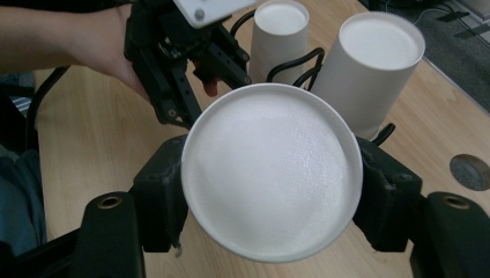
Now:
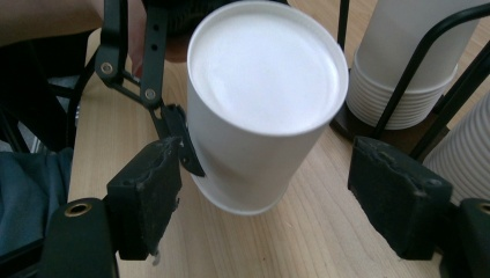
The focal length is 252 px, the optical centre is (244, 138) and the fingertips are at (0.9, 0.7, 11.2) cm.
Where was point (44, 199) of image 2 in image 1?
[25, 197]
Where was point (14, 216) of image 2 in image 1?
[6, 213]
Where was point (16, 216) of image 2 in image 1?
[8, 213]
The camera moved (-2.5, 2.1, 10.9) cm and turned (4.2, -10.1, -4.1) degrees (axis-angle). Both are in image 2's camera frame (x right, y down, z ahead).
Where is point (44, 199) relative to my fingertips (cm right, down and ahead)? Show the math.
In image 1: (25, 197)
Lens distortion: small
Without the rotation = (25, 197) rotated by (-4.2, 10.1, 4.1) degrees = (87, 196)
Shift in x = 87 - 44 = 43 px
Pixels from centre = 87 - 244 = -157 px
Depth = (focal length × move right - pixels from centre × move ahead) / shift = (252 × (-2.5) - (-157) × 10.9) / 43 = (-630 - (-1711.3)) / 43 = 1081.3 / 43 = 25.1 cm
Right of the camera ≈ -20.1 cm
Down from the camera ≈ 6.2 cm
From the fingertips = (right, down, depth) - fingertips = (-20.1, 6.2, 25.1) - (0.9, 0.7, 11.2) = (-21.0, 5.5, 13.9) cm
Would the fingertips close on that exact spot? no
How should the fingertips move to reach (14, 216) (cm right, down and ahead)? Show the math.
In image 1: (6, 213)
Lens distortion: small
Without the rotation = (6, 213) rotated by (-4.2, 10.1, 4.1) degrees = (70, 208)
Shift in x = 70 - 14 = 56 px
Pixels from centre = 70 - 244 = -174 px
Depth = (focal length × move right - pixels from centre × move ahead) / shift = (252 × (-2.5) - (-174) × 10.9) / 56 = (-630 - (-1896.6)) / 56 = 1266.6 / 56 = 22.6 cm
Right of the camera ≈ -20.8 cm
Down from the camera ≈ 7.0 cm
From the fingertips = (right, down, depth) - fingertips = (-20.8, 7.0, 22.6) - (0.9, 0.7, 11.2) = (-21.7, 6.3, 11.4) cm
Would the fingertips close on that exact spot? no
